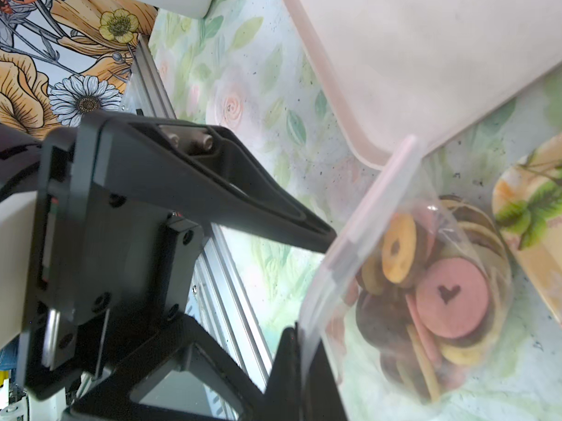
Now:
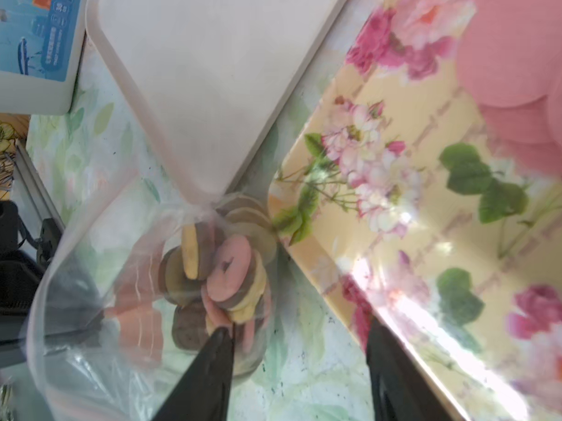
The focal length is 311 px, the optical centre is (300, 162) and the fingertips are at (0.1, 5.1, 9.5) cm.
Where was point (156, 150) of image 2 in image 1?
[322, 84]
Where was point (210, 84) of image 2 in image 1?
[416, 21]
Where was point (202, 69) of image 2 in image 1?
out of view
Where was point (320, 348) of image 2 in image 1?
[508, 367]
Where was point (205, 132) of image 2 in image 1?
[398, 77]
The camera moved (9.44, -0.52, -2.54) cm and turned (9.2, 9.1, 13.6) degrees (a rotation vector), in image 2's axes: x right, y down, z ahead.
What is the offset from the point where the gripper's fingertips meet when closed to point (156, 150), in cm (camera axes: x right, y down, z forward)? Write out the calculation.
Match in image 1: (322, 84)
Lens distortion: small
Without the rotation = (322, 84) rotated by (-9.2, -9.1, -13.6) degrees = (260, 138)
Parallax in x = 260 - 156 = 104 px
Pixels from centre = 260 - 300 = -40 px
Depth = (focal length × move right - pixels from centre × move ahead) / parallax = (311 × 9.44 - (-40) × (-2.54)) / 104 = (2935.84 - 101.6) / 104 = 2834.24 / 104 = 27.3 cm
Right of the camera ≈ -12.7 cm
Down from the camera ≈ -0.9 cm
From the fingertips = (right, down, depth) - fingertips = (-12.7, -0.9, 27.3) - (0.1, 5.1, 9.5) = (-12.8, -6.0, 17.8) cm
Would closing now pinch that exact spot? no
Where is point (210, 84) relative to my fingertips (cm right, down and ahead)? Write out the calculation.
Match in image 1: (416, 21)
Lens distortion: small
Without the rotation = (416, 21) rotated by (-9.2, -9.1, -13.6) degrees = (331, 66)
Parallax in x = 331 - 210 = 121 px
Pixels from centre = 331 - 300 = 31 px
Depth = (focal length × move right - pixels from centre × move ahead) / parallax = (311 × 9.44 - 31 × (-2.54)) / 121 = (2935.84 - (-78.74)) / 121 = 3014.58 / 121 = 24.9 cm
Right of the camera ≈ -7.3 cm
Down from the camera ≈ -5.8 cm
From the fingertips = (right, down, depth) - fingertips = (-7.3, -5.8, 24.9) - (0.1, 5.1, 9.5) = (-7.4, -10.9, 15.4) cm
Would closing now pinch that exact spot? no
